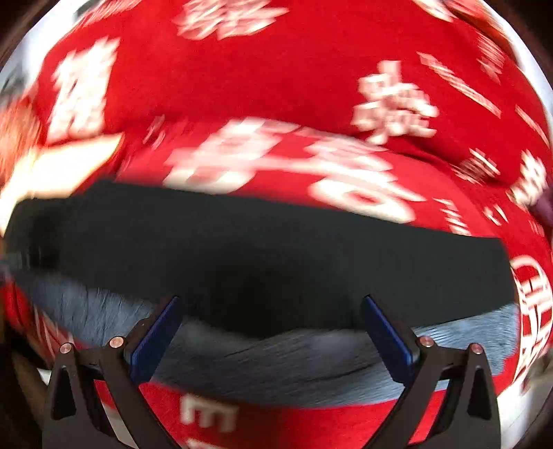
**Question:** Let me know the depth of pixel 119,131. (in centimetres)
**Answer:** 42.1 centimetres

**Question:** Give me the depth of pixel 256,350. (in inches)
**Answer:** 5.0 inches

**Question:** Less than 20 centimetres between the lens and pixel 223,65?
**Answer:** No

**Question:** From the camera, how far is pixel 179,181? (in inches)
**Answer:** 10.2 inches

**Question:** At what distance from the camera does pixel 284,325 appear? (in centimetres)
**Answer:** 13.4 centimetres

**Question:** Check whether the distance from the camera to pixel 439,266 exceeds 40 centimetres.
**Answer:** No

